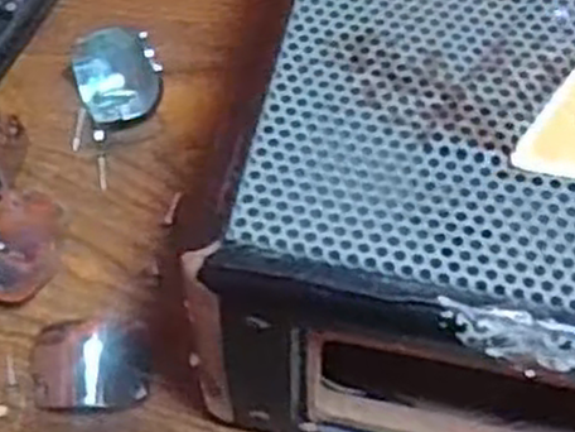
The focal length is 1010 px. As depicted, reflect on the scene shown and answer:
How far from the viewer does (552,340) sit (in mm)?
219

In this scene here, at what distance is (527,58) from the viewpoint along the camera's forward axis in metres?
0.258

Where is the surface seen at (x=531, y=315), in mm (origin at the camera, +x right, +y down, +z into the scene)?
(52, 21, 220)

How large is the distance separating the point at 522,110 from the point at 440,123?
21 millimetres

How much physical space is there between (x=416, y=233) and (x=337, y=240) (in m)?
0.018

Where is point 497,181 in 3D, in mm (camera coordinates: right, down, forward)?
(49, -8, 239)

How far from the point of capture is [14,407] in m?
0.308

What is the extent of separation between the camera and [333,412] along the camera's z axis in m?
0.284

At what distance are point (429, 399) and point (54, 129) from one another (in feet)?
0.546

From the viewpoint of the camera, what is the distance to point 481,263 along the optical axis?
0.227 metres

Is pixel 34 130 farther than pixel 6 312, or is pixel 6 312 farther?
pixel 34 130

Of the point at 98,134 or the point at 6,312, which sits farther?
the point at 98,134

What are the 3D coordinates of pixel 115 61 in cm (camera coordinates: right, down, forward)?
(-6.4, -5.7, 36.8)

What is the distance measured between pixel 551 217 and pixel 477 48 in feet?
0.171

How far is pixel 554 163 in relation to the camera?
0.793ft

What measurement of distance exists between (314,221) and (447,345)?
40 millimetres

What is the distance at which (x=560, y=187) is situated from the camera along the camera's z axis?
0.239m

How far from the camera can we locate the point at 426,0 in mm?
269

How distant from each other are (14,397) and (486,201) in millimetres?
160

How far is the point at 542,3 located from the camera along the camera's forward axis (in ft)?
0.883
